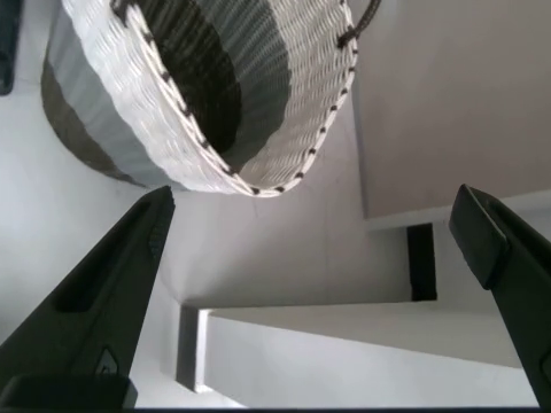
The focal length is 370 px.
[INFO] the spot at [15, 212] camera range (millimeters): 613
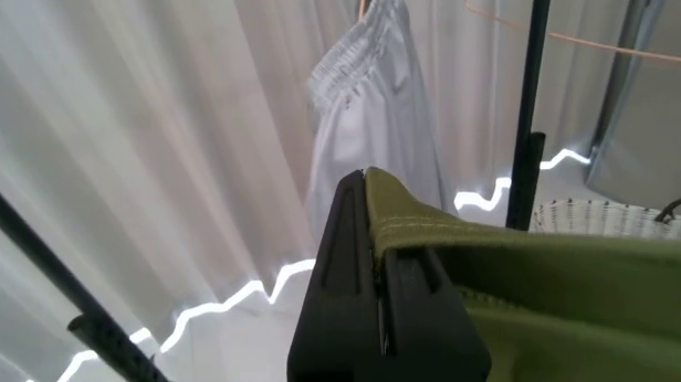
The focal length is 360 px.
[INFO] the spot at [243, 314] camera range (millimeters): 1290
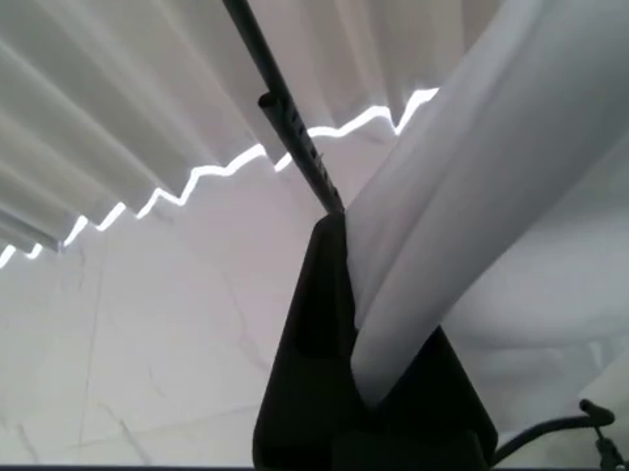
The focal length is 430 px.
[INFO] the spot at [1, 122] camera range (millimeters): 1125
